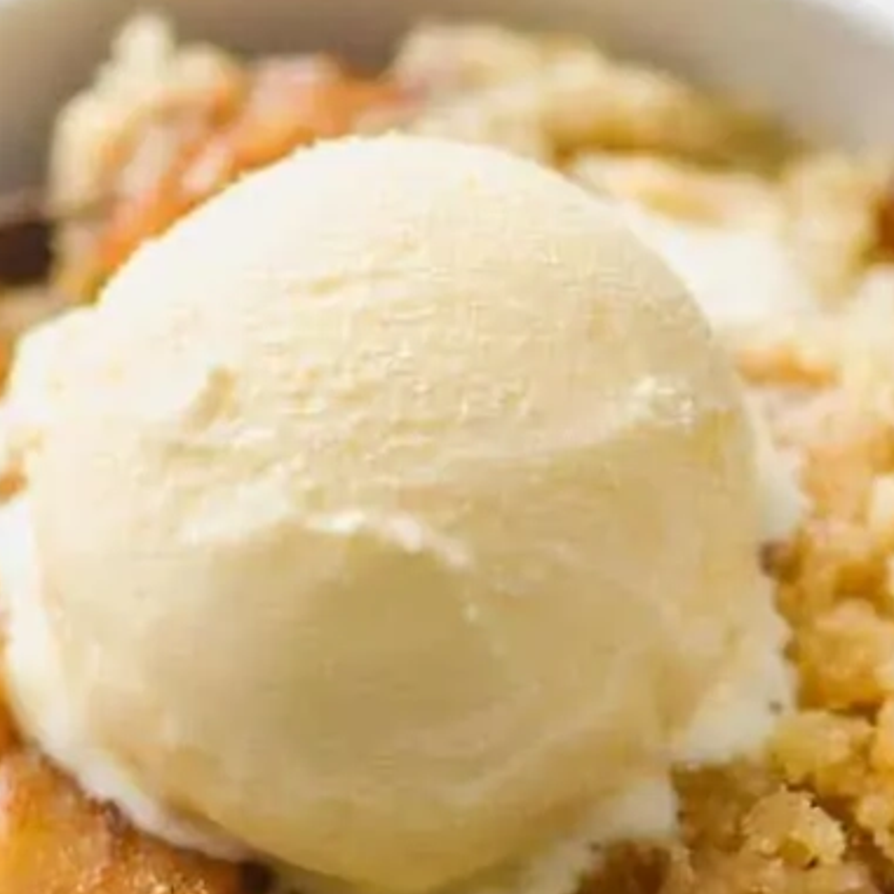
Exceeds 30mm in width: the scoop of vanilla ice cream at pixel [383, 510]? Yes
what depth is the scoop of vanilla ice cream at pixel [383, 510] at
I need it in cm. 31.7cm
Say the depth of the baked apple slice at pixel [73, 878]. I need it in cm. 32.4cm
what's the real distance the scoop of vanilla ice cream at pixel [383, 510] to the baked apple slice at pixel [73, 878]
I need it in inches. 1.4in
